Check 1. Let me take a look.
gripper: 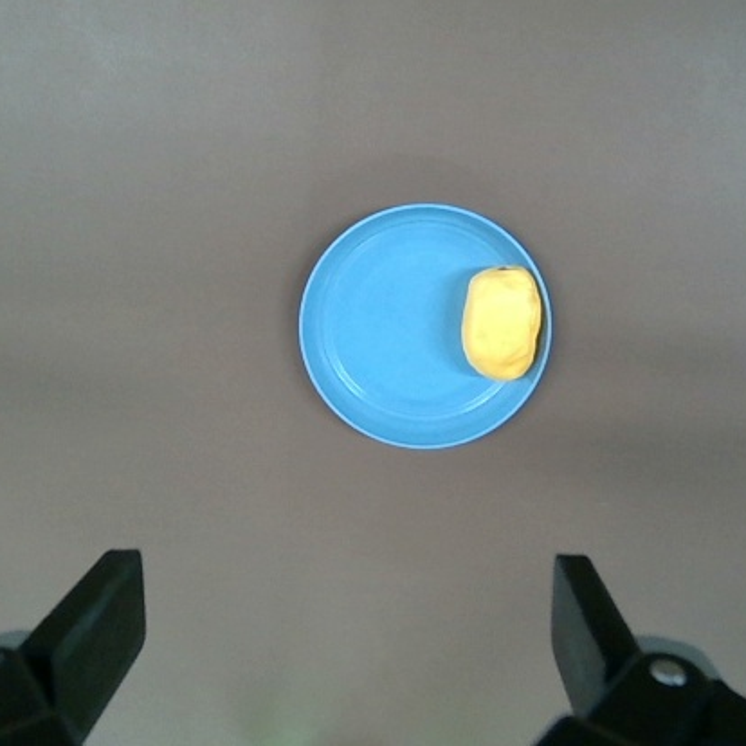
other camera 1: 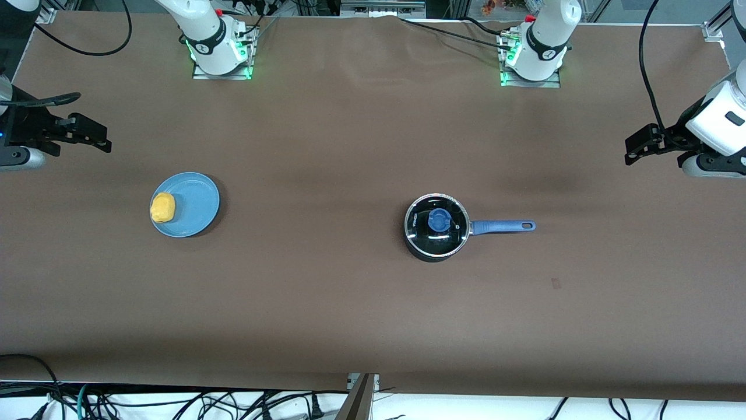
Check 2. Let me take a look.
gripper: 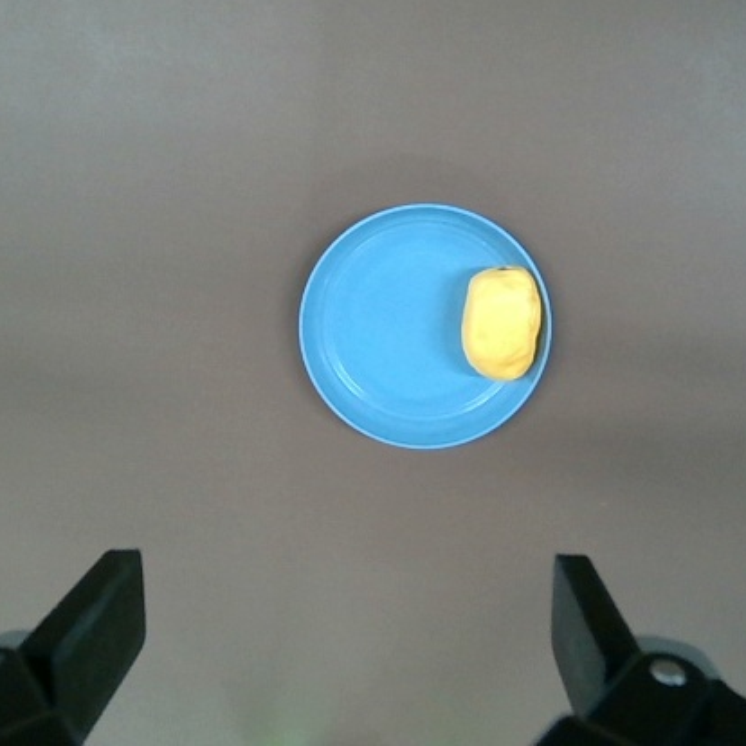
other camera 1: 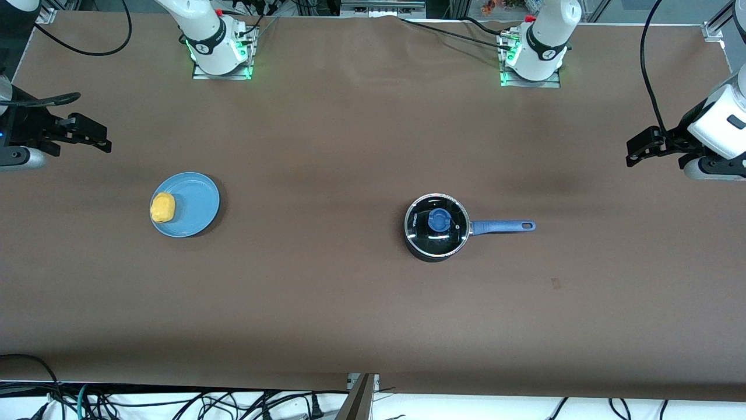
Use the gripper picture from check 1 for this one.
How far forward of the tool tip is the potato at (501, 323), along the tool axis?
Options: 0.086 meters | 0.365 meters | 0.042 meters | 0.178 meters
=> 0.365 meters
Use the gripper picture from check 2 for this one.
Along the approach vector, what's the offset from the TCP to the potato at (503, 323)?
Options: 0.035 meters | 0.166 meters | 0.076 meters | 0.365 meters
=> 0.365 meters
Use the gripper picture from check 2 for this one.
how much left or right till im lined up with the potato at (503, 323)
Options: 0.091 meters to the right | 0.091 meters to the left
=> 0.091 meters to the right
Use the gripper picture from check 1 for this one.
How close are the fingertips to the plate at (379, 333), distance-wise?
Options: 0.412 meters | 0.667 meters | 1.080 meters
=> 0.412 meters
